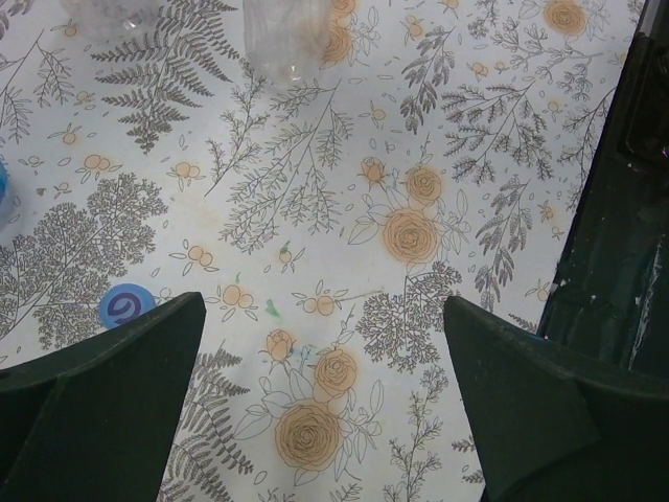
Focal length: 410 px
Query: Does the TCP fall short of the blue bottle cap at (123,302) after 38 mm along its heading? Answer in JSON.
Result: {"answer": true}
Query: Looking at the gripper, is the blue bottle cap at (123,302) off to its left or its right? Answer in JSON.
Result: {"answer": "left"}
